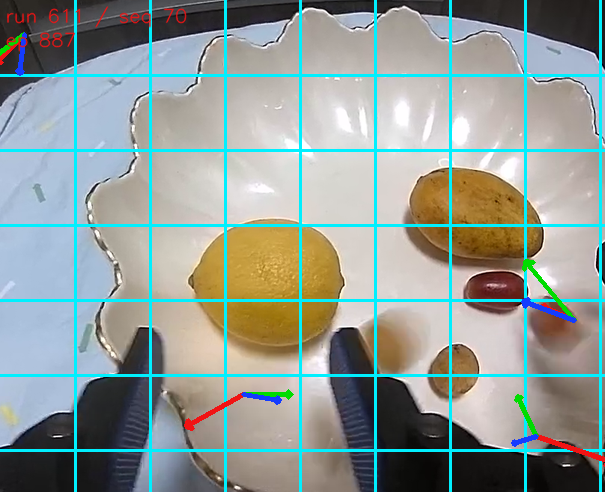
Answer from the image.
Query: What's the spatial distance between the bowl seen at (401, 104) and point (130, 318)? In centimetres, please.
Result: 20.5 cm
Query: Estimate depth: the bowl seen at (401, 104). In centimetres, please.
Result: 27.6 cm
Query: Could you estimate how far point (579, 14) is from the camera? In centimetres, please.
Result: 58.9 cm
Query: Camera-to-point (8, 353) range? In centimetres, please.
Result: 20.1 cm
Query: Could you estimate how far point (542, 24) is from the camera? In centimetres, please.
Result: 61.0 cm
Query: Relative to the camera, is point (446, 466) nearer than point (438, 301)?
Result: yes
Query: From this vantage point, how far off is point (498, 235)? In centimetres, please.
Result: 21.6 cm
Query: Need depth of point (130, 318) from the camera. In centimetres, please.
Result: 16.6 cm
